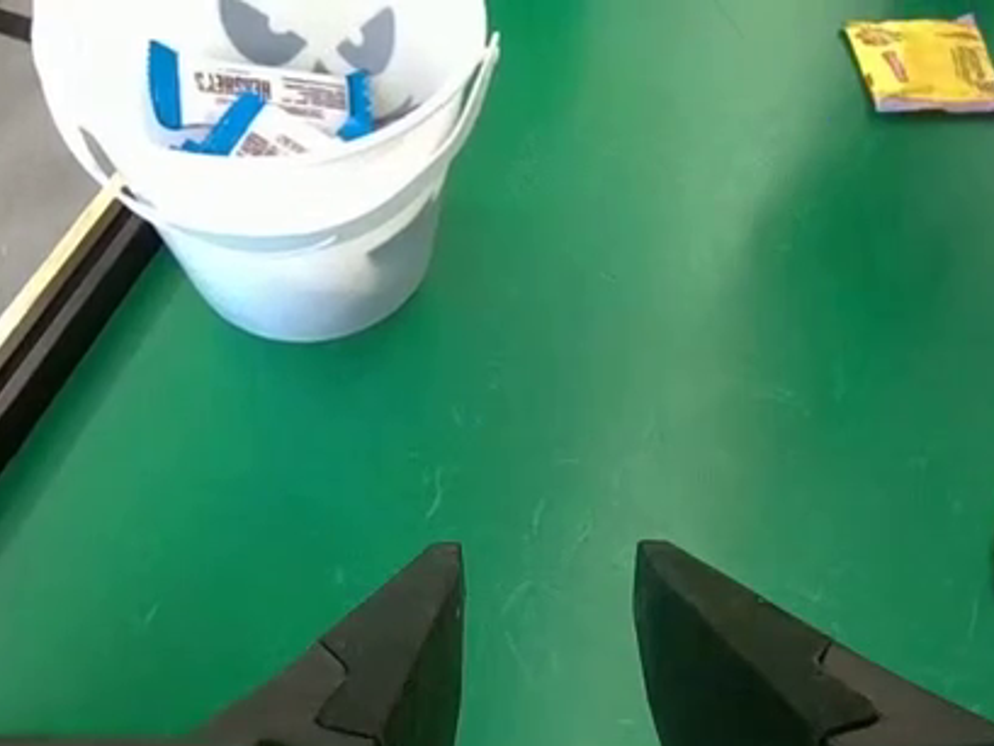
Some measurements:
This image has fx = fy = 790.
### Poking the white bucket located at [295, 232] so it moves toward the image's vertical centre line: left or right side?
left

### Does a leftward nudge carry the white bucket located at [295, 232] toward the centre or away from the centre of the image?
away from the centre

